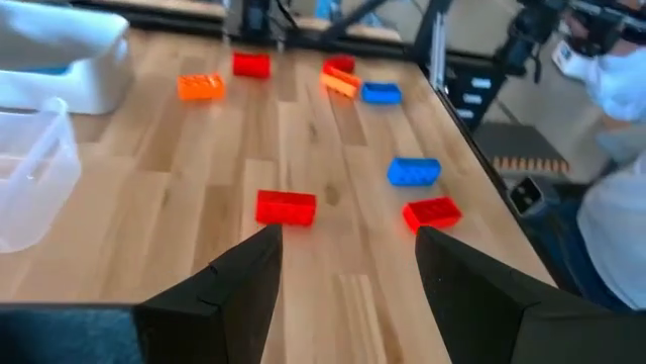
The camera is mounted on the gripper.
The gap from the gripper tips to the red block at 284,207 is around 0.241 m.
In this image, the blue block at 414,172 sits on the gripper's right.
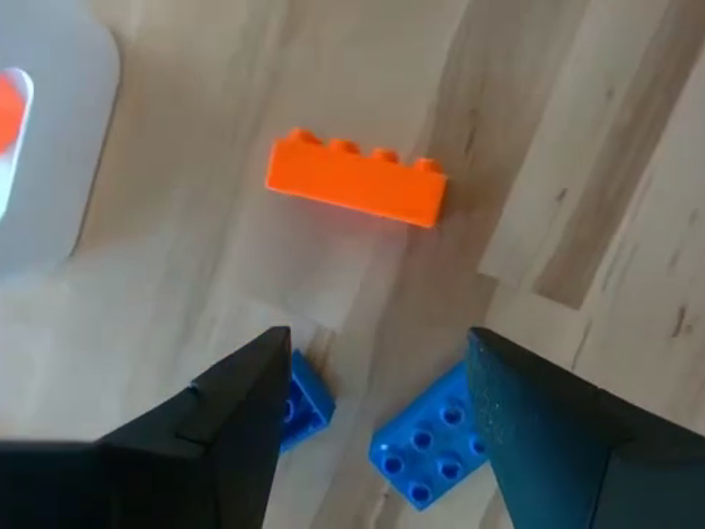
The gap from the gripper tips to the orange block at 389,190 is around 0.079 m.
In this image, the blue block at 429,448 sits on the gripper's right.
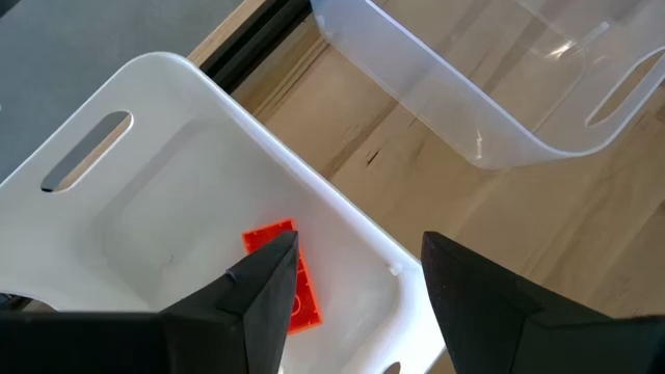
The gap from the gripper tips to the red block is around 0.114 m.
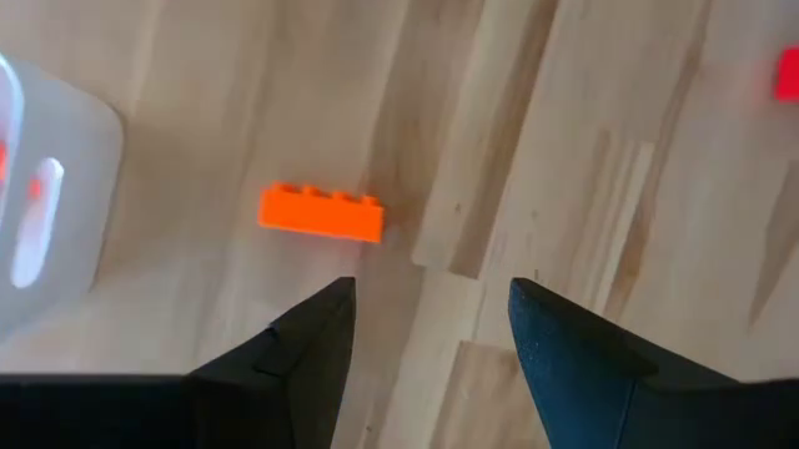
The gap from the gripper tips to the small orange block at 337,216 is around 0.117 m.
